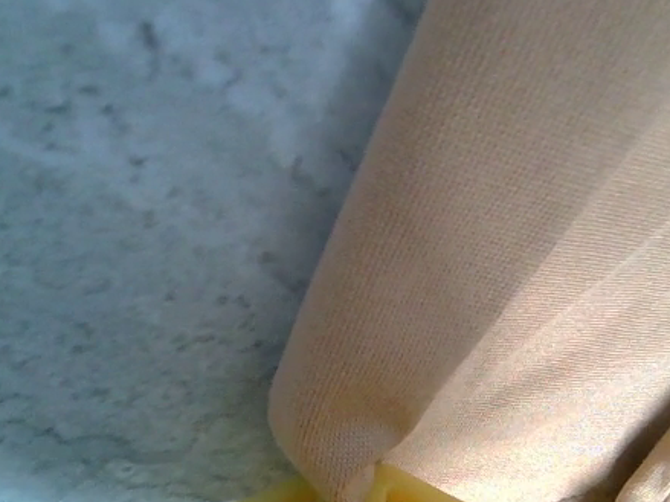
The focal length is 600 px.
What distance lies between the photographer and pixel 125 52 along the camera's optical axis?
0.047 meters

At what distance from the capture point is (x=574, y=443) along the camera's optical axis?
11.2 cm

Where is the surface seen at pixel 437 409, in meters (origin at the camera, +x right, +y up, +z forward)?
(0.015, -0.023, 0.086)

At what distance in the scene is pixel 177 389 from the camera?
0.072m

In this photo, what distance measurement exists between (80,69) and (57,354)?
31 millimetres

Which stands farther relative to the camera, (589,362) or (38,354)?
(589,362)

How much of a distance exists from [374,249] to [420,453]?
0.149ft

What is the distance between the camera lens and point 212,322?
0.220 ft

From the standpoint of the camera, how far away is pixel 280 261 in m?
0.065

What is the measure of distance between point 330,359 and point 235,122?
0.096 feet

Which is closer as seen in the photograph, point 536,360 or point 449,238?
point 449,238

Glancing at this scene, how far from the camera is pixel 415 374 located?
7.4 centimetres

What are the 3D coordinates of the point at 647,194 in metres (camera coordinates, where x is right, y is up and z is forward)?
(0.038, 0.007, 0.072)

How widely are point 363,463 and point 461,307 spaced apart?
0.078 ft

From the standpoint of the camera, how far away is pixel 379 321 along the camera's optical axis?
2.66 inches

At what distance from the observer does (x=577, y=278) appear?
7.7cm

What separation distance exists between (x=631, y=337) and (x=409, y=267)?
0.050 metres

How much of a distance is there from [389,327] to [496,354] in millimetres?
22

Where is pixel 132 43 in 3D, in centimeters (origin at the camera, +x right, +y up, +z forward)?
(-1.6, 1.6, 4.7)

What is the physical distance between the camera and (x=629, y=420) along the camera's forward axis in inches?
4.46

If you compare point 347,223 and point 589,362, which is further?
point 589,362
